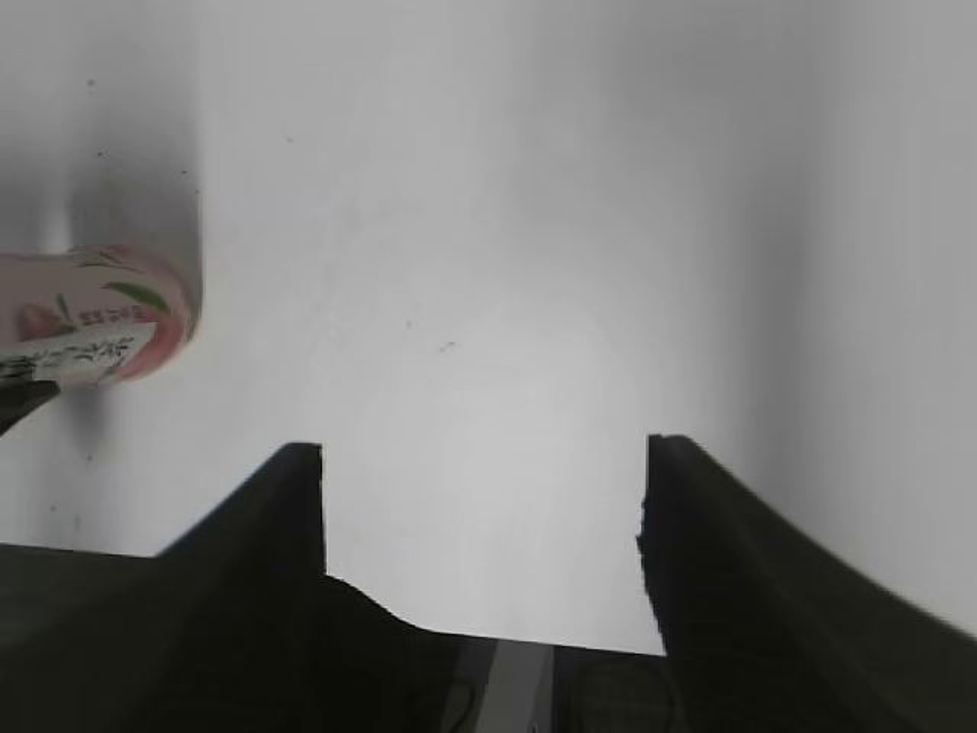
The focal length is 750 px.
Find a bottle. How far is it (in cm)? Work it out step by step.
Pixel: (93, 316)
Opposite edges: (97, 249), (97, 384)
Size in the image = 384 - 249 = 135 px
True size ≈ 5.6 cm
Depth = focal length * true size / size in the image = 750 * 5.6 / 135 = 31.1 cm
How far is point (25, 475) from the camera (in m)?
0.387
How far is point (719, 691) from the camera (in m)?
0.088
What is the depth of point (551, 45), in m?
0.314
